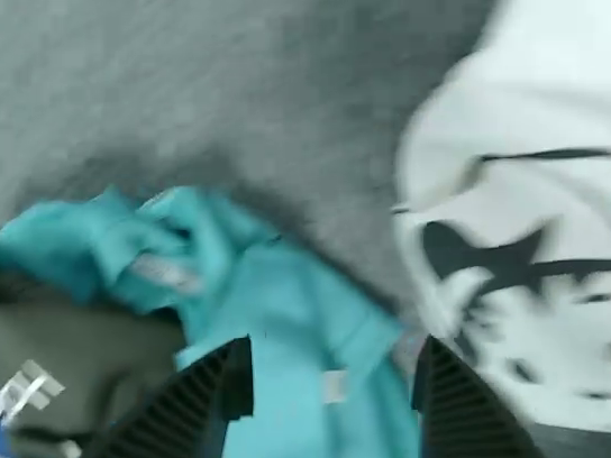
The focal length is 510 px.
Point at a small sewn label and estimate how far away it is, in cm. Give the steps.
Location: (334, 378)
Edge pixels: (335, 371), (335, 403)
Span in pixels = 403 - 371 = 32 px
Real span ≈ 1.5 cm
Depth = focal length * real span / span in pixels = 510 * 1.5 / 32 = 23.9 cm
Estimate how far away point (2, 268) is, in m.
0.24
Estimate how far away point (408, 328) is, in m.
0.25
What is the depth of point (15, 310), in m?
0.22
